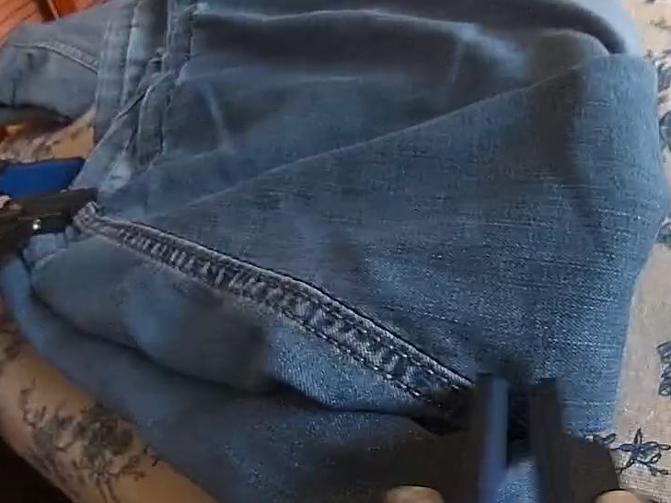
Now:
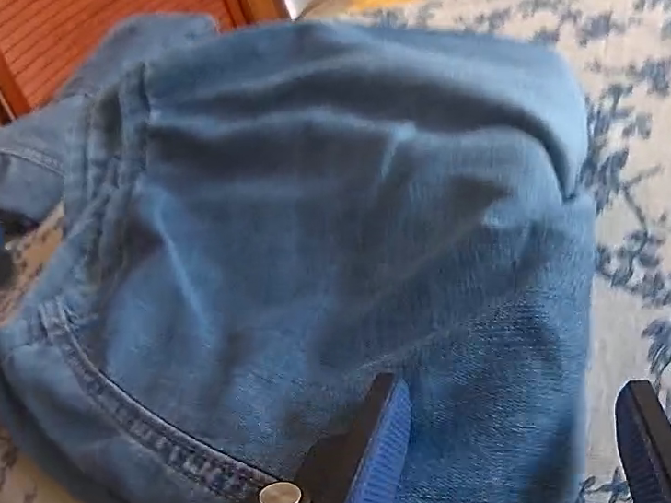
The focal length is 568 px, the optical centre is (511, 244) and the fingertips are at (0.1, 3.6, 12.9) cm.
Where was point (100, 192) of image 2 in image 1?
[138, 88]
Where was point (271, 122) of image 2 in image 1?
[326, 15]
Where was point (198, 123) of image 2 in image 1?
[247, 15]
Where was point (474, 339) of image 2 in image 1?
[517, 265]
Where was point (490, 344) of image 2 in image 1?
[533, 273]
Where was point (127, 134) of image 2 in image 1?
[172, 25]
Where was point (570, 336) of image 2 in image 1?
[616, 278]
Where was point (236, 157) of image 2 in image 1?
[286, 46]
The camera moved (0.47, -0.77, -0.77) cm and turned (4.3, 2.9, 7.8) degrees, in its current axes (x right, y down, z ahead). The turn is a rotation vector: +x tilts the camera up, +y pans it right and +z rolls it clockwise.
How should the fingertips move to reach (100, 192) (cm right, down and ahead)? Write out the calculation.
In image 1: (138, 88)
Lens distortion: too large to triangulate
Depth ≈ 24.3 cm
Right of the camera ≈ -21.8 cm
Down from the camera ≈ -2.8 cm
From the fingertips = (right, down, depth) - fingertips = (-21.8, -2.8, 24.3) - (0.1, 3.6, 12.9) = (-21.9, -6.4, 11.4) cm
Between the fingers? no
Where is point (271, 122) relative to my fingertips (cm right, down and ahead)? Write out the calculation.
In image 1: (326, 15)
Lens distortion: too large to triangulate
Depth ≈ 22.1 cm
Right of the camera ≈ -10.1 cm
Down from the camera ≈ -5.1 cm
From the fingertips = (right, down, depth) - fingertips = (-10.1, -5.1, 22.1) - (0.1, 3.6, 12.9) = (-10.2, -8.7, 9.2) cm
Between the fingers? no
